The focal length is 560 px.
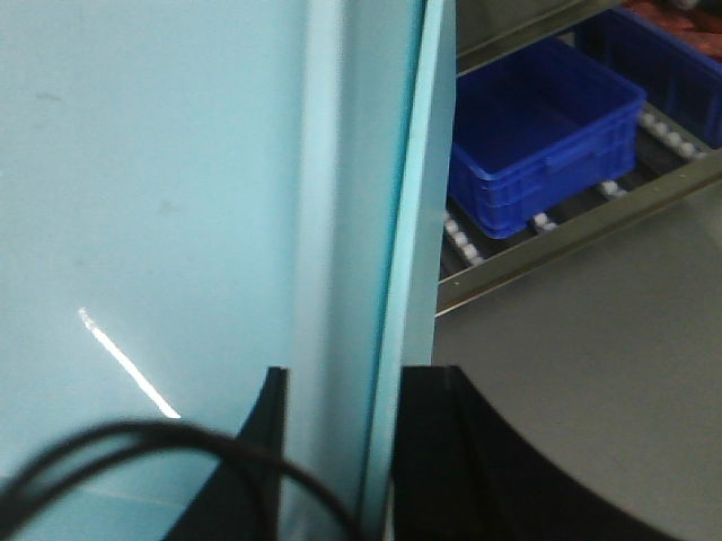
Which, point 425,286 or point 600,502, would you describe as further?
point 425,286

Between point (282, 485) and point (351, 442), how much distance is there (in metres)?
0.01

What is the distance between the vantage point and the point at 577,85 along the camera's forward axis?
1.03 metres

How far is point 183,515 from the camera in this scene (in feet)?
0.23

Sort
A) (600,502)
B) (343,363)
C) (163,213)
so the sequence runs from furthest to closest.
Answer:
(163,213) > (343,363) > (600,502)

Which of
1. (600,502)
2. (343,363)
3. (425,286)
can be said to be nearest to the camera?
(600,502)

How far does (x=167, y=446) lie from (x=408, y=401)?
0.394 ft

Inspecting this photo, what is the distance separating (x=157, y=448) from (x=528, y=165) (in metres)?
0.85

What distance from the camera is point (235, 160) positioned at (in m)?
0.16

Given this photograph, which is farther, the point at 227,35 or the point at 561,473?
the point at 227,35

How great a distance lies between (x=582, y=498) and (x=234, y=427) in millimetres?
113

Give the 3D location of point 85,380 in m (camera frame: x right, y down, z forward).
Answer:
(-0.085, 0.040, 0.174)

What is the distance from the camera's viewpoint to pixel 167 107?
0.17m

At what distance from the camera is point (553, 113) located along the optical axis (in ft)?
3.48

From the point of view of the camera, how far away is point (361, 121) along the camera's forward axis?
8.9cm

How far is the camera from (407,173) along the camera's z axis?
0.351 ft

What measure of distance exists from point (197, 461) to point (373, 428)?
0.10 m

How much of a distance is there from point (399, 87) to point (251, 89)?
0.07 metres

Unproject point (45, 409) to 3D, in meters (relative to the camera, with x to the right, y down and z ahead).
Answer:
(-0.099, 0.050, 0.177)

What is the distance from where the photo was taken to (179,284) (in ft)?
0.57

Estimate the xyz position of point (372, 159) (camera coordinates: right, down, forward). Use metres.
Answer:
(0.002, -0.016, 0.095)

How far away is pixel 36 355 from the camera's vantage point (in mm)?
175
